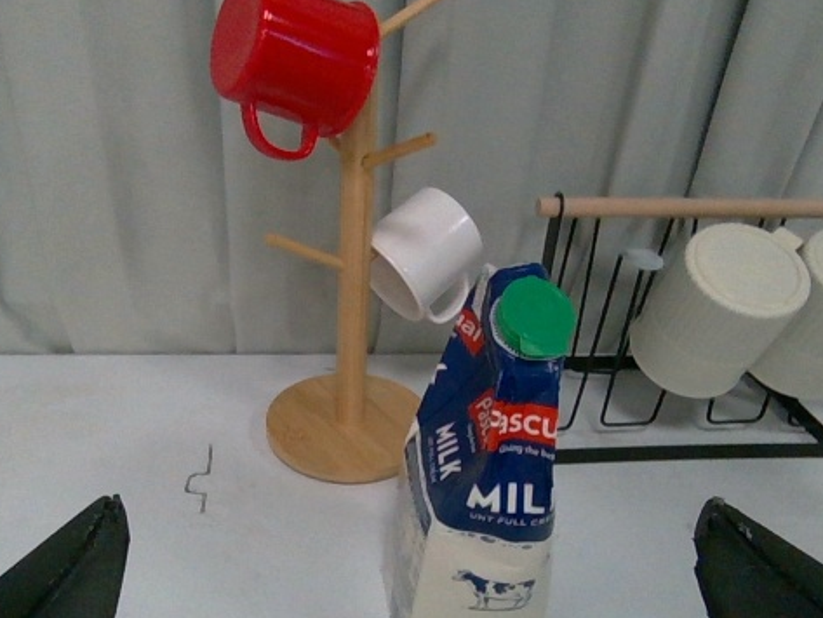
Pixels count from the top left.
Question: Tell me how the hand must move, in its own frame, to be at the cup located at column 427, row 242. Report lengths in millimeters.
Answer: The TCP reaches the cup located at column 427, row 242 after a tool-frame translation of 53 mm right, 96 mm down and 362 mm forward.

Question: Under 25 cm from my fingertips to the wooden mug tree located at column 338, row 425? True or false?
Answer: False

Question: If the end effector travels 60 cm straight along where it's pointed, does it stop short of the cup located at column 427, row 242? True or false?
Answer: False

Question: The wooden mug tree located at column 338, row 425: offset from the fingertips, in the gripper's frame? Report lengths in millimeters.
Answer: Go 6 mm left, 238 mm down and 352 mm forward.

